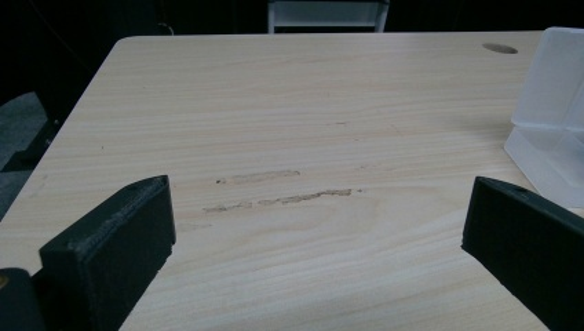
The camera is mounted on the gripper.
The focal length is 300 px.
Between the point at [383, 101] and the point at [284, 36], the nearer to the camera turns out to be the point at [383, 101].
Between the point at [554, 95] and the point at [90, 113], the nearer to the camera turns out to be the point at [554, 95].
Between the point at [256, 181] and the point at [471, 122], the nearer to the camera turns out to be the point at [256, 181].
